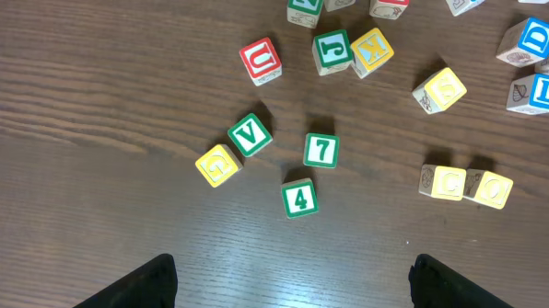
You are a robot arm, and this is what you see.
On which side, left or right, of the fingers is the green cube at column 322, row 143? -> Right.
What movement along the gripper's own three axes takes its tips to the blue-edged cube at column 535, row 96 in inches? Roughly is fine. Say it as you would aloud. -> Nine inches to the right, zero inches up and eight inches forward.
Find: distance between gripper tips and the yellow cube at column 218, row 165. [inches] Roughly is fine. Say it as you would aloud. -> Eight inches.
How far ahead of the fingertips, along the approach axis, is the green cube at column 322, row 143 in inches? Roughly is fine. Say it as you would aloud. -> Seven inches.
